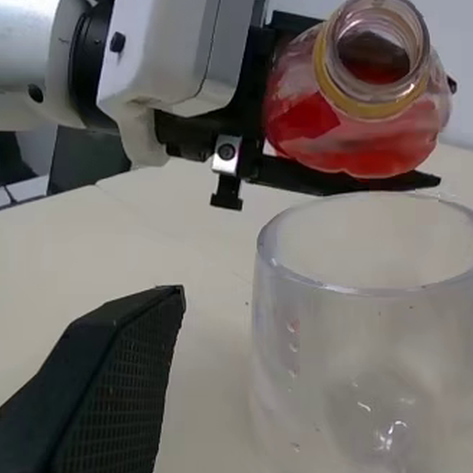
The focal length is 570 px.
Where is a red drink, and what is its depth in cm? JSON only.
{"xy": [325, 134], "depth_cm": 16.4}
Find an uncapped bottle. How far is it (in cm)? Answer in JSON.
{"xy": [359, 104], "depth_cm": 15.1}
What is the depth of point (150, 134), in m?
0.200
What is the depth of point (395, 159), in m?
0.166
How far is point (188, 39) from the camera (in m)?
0.150
